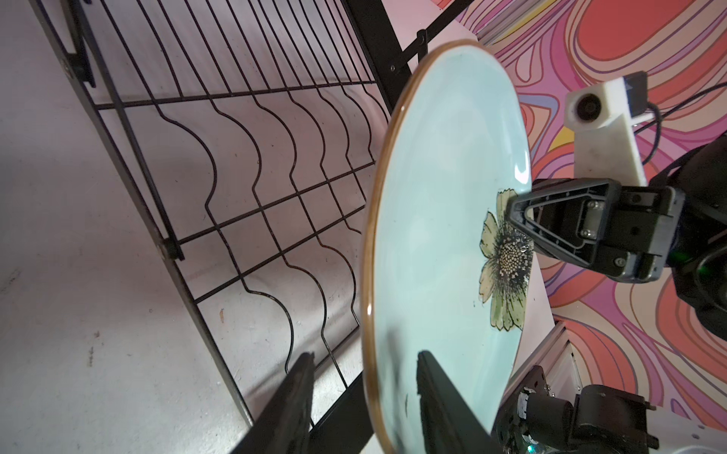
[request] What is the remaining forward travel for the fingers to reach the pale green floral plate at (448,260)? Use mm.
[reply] 45 millimeters
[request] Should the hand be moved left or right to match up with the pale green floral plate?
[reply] Right
